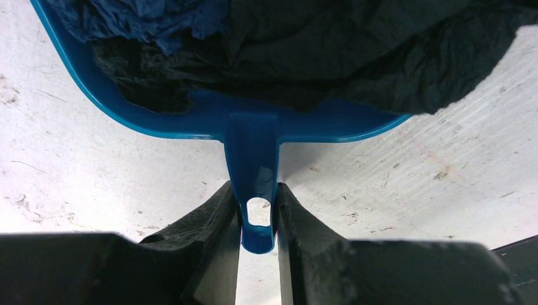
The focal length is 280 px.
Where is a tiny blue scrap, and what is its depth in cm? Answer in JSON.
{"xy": [144, 20], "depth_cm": 7.6}
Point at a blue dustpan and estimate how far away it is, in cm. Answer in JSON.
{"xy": [252, 125], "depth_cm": 10.1}
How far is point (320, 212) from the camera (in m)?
0.174
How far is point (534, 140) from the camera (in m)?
0.121
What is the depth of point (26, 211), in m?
0.204
